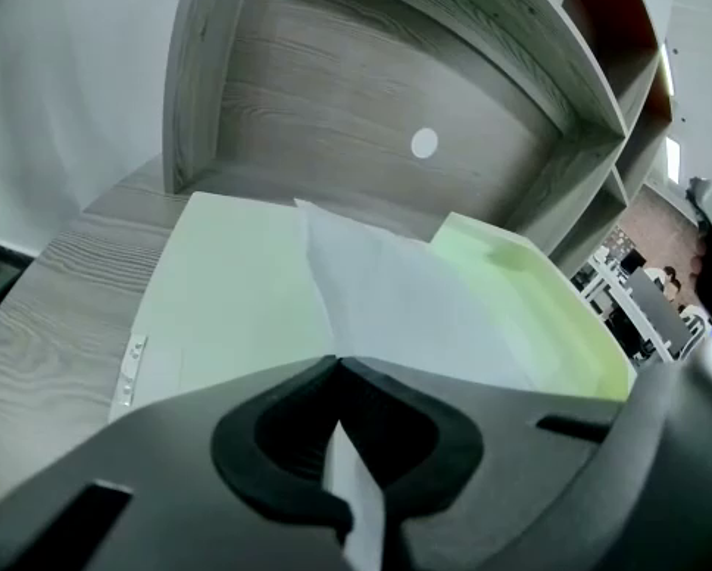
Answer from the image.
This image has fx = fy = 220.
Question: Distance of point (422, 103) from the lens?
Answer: 251 mm.

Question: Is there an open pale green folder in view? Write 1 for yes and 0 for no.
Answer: 1

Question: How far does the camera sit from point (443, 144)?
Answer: 307 mm.

